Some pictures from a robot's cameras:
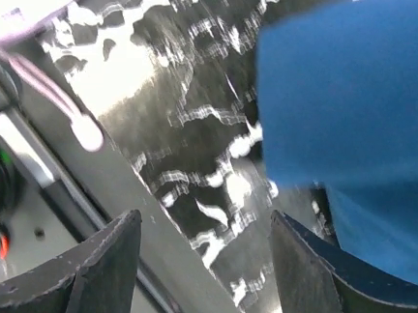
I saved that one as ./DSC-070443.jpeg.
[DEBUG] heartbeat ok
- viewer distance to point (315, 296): 9 cm
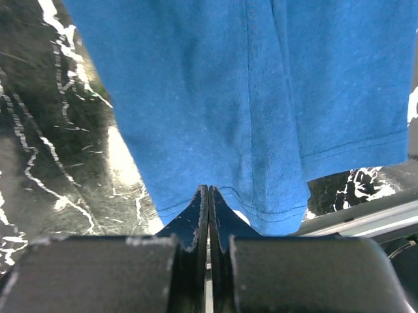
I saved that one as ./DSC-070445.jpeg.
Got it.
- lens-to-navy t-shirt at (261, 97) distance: 16 cm
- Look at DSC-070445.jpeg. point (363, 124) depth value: 20 cm
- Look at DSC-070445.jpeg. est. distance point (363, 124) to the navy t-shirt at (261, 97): 10 cm
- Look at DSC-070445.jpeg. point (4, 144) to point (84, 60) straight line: 8 cm
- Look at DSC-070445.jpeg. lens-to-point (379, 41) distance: 17 cm
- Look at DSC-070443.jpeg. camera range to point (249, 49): 24 cm
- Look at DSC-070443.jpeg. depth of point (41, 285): 8 cm
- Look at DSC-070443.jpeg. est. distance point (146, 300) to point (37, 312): 20 cm
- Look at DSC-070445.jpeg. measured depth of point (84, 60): 16 cm
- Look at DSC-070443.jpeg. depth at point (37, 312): 6 cm
